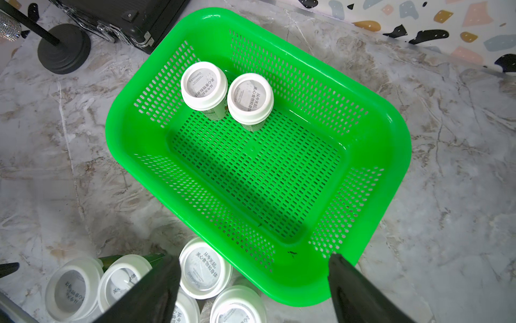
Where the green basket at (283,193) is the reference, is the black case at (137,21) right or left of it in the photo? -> Left
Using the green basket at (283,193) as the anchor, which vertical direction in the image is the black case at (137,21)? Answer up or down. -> Up
